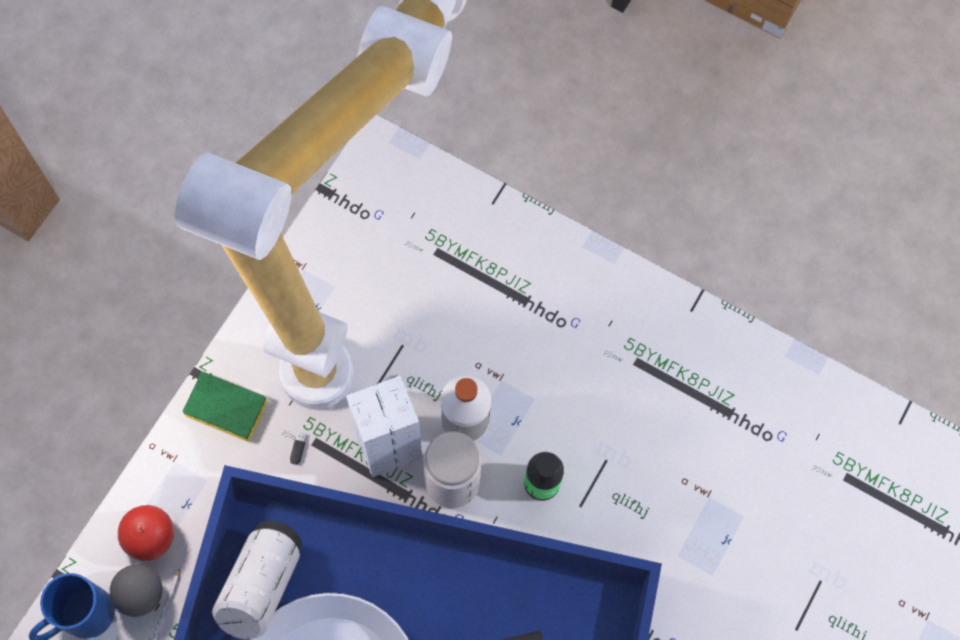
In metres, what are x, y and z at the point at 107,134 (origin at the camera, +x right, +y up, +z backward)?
(-0.829, 0.413, -3.213)

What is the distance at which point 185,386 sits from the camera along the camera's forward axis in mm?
2057

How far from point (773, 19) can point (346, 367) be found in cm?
167.4

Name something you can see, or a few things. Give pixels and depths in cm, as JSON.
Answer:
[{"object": "box", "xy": [386, 425], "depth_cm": 183.9}, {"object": "jar", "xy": [258, 580], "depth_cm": 185.6}]

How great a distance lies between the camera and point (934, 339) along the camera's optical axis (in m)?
3.085

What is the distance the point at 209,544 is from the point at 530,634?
0.439 metres

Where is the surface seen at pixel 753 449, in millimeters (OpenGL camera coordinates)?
(386, -183, -2040)

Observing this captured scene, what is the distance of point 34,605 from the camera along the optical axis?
76.88 inches

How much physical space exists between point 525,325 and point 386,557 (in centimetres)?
39.0

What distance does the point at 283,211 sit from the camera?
1.412m

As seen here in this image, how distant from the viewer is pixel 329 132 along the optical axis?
4.868 feet

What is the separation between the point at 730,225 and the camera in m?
3.165

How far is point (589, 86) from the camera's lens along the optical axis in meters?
3.272

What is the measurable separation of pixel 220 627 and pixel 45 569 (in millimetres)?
1169

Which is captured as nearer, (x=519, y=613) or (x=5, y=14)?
(x=519, y=613)

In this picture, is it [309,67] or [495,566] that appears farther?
[309,67]

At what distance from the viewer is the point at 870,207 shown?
10.446 feet
